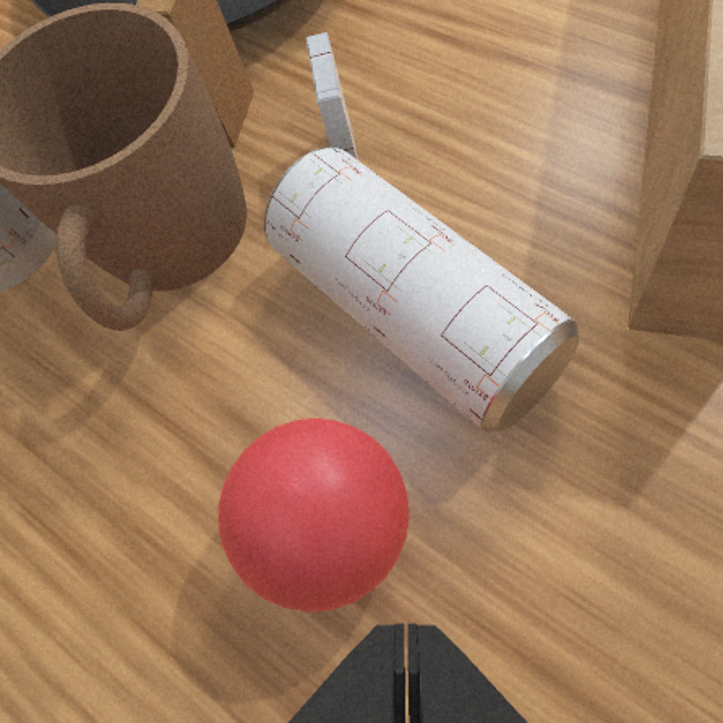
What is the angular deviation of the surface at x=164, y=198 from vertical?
2 degrees
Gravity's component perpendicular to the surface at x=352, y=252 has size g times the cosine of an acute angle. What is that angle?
30 degrees
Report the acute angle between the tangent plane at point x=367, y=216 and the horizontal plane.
1 degree
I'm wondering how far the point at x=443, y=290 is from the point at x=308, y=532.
98 millimetres
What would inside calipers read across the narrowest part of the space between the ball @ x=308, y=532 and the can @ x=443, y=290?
32 millimetres
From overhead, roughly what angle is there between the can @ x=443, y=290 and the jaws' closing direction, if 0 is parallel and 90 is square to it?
46 degrees
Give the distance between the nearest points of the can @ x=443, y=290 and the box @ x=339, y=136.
9 millimetres
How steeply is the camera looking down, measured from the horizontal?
64 degrees
